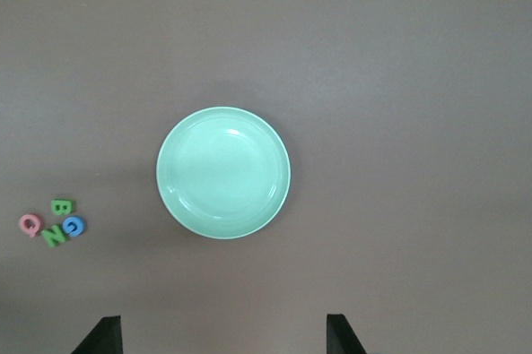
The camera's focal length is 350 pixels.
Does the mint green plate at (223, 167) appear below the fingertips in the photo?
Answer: No.
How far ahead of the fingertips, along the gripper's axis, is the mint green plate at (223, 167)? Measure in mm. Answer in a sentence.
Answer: In the gripper's forward direction, the gap from the tips to the mint green plate at (223, 167) measures 380 millimeters.
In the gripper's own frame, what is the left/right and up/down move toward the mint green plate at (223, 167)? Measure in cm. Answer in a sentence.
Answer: The sideways and vertical offset from the gripper's axis to the mint green plate at (223, 167) is 2.1 centimeters to the left and 5.9 centimeters up.
